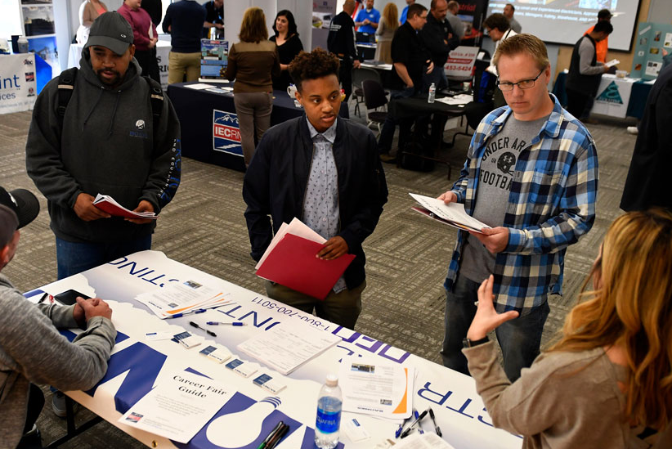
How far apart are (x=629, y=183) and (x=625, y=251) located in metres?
2.60

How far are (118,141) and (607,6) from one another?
37.4 feet

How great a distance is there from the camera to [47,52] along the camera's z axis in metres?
9.89

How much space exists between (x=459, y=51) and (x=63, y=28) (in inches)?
272

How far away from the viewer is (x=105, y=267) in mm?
2429

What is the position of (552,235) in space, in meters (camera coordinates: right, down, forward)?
(0.69, 0.04, 1.97)

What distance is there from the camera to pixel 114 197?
2477 mm

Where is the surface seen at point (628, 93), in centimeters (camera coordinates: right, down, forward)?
(455, -203, 960)

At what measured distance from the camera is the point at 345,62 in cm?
802

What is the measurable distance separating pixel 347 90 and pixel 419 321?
508cm

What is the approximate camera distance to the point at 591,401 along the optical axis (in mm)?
1107

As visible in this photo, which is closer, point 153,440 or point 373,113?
point 153,440

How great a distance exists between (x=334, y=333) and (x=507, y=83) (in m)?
1.01

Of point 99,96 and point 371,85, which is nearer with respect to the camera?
point 99,96

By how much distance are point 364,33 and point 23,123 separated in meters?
6.87

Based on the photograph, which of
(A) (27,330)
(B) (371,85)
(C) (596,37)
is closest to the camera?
(A) (27,330)

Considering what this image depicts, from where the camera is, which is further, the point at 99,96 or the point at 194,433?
the point at 99,96

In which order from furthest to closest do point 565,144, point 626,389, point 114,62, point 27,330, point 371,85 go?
1. point 371,85
2. point 114,62
3. point 565,144
4. point 27,330
5. point 626,389

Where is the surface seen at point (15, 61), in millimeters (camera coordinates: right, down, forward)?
(-4119, -2093, 7812)

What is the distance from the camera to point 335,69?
7.03 feet

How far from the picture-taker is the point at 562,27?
39.5 ft

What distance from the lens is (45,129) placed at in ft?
7.80

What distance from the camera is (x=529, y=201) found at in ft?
6.68
